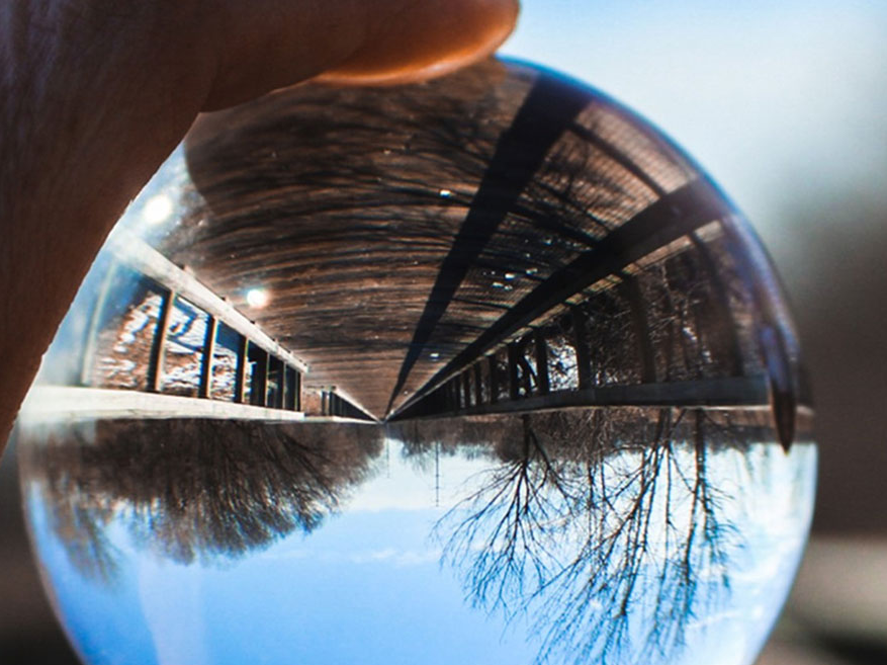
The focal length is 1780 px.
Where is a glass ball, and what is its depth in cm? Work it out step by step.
Pixel: (422, 451)
Endpoints: (73, 638), (772, 270)
Apparent size = √((772 - 73)² + (638 - 270)²) = 790 px
Physical size ≈ 7.9 cm
Distance from the camera = focal length × physical size / apparent size = 1780 × 7.9 / 790 = 17.8 cm
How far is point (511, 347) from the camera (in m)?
0.17
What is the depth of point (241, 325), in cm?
17.3
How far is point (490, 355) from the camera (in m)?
0.17
